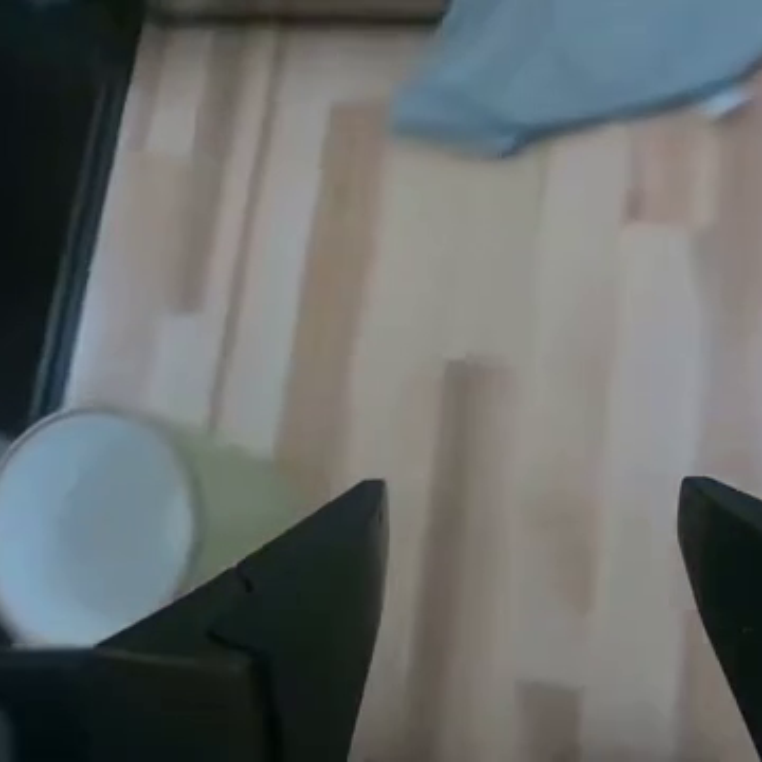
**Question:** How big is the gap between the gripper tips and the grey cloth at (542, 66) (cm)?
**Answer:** 32.8 cm

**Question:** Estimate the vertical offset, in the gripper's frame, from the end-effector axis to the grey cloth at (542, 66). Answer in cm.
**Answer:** up 8.7 cm

